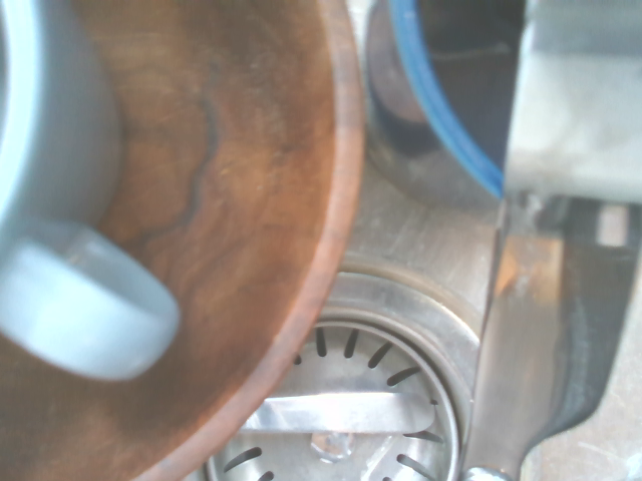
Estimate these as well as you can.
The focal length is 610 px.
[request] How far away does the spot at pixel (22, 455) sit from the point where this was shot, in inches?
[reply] 6.3 in
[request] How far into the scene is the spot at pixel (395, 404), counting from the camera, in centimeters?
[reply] 21.2 cm
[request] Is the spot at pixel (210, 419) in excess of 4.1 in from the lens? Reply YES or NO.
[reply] YES
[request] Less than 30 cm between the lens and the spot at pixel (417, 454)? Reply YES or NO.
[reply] YES
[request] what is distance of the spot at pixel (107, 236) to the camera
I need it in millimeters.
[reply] 182 mm
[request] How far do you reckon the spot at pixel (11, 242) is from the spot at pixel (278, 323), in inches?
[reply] 2.4 in
